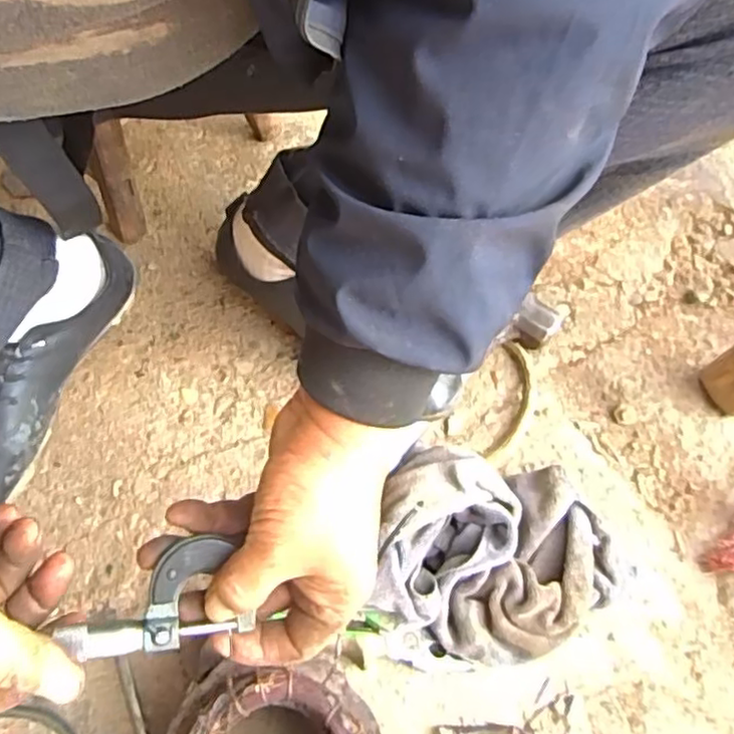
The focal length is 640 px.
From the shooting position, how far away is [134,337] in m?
0.568

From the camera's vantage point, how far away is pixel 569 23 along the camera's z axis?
22.2 cm

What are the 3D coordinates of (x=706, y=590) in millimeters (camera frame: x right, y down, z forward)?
(262, 173, 567)

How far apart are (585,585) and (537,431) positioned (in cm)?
13.8

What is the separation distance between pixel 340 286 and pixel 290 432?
0.288 ft

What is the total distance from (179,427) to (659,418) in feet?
1.417

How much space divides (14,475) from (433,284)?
37.5 cm

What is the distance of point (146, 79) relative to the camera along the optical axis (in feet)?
0.890

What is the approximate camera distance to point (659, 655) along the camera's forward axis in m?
0.538

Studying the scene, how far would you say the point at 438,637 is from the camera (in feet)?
1.603

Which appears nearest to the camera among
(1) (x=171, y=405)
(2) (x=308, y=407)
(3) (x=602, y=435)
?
(2) (x=308, y=407)

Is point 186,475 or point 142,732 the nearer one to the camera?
point 142,732

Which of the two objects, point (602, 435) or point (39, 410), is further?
point (602, 435)

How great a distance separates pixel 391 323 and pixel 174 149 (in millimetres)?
494

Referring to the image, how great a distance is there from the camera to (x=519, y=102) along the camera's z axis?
23.6 centimetres

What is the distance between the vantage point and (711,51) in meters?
0.287

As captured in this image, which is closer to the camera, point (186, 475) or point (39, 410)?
point (39, 410)

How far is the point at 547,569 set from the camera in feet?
1.730

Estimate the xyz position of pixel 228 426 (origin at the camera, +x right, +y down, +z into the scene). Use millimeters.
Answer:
(-123, 50, 551)

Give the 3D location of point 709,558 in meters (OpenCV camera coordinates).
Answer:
(0.268, 0.150, 0.573)

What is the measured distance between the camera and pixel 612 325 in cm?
66.1

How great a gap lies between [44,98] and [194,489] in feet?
1.126

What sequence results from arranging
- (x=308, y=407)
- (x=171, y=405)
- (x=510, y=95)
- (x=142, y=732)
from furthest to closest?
(x=171, y=405) → (x=142, y=732) → (x=308, y=407) → (x=510, y=95)
